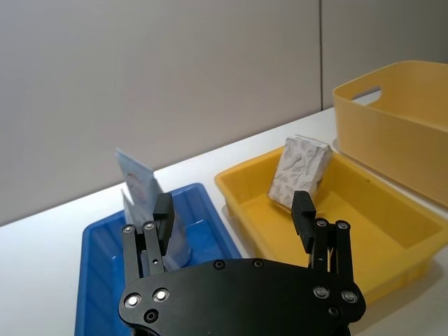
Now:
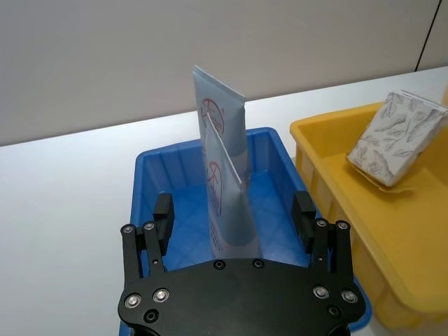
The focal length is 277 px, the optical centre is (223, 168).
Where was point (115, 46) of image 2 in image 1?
[55, 134]
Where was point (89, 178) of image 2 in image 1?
[41, 259]
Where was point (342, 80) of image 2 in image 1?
[265, 127]
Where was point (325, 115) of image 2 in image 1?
[242, 164]
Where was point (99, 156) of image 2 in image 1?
[50, 235]
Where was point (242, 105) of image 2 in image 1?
[152, 176]
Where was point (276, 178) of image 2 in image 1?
[211, 225]
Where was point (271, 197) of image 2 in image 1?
[211, 243]
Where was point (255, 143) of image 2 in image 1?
[187, 198]
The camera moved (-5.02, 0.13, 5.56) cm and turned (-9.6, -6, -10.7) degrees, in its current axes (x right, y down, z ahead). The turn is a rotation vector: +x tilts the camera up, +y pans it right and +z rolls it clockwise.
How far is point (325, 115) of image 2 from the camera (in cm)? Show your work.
In image 1: (242, 164)
Lens distortion: small
With the camera's turn undone = (242, 164) rotated by (9.6, 6, 10.7) degrees = (277, 123)
Shift in x = 277 - 325 = -48 px
Pixels from centre = 277 - 223 = 54 px
Depth = (focal length * move right - pixels from centre * move ahead) / shift = (277 * (-5.02) - 54 * 5.56) / (-48) = (-1390.54 - 300.24) / (-48) = -1690.78 / (-48) = 35.2 cm
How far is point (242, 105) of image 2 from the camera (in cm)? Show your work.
In image 1: (152, 176)
Lens distortion: small
With the camera's turn undone = (152, 176) rotated by (9.6, 6, 10.7) degrees = (185, 119)
Shift in x = 185 - 242 = -57 px
Pixels from centre = 185 - 223 = -38 px
Depth = (focal length * move right - pixels from centre * move ahead) / shift = (277 * (-5.02) - (-38) * 5.56) / (-57) = (-1390.54 - (-211.28)) / (-57) = -1179.26 / (-57) = 20.7 cm
